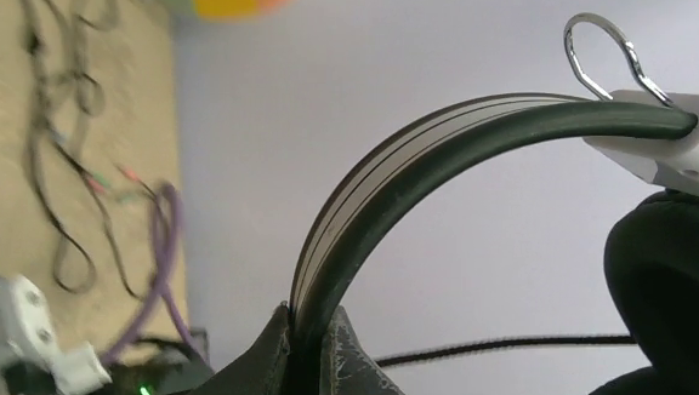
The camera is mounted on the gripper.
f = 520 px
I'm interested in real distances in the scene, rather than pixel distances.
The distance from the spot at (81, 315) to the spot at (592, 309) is 0.667 metres.
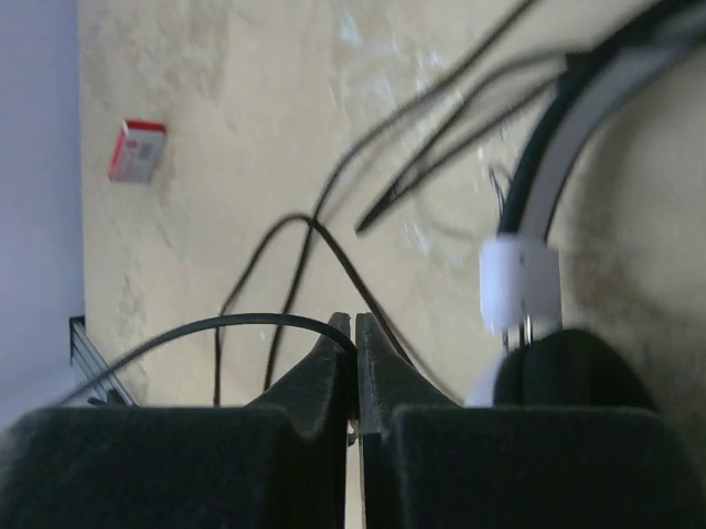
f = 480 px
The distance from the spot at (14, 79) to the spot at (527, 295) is 0.749 metres.
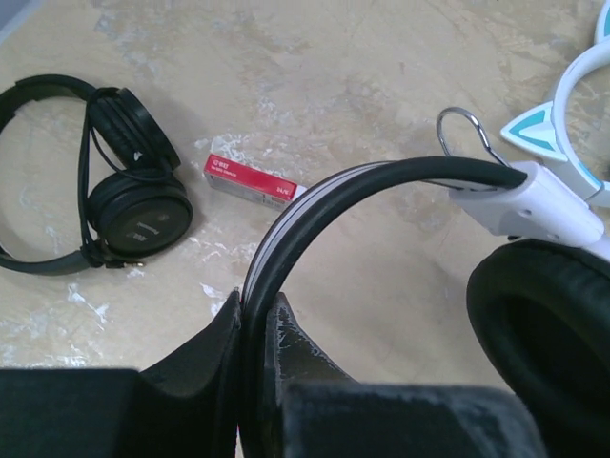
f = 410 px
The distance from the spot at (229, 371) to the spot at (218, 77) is 0.312 metres.
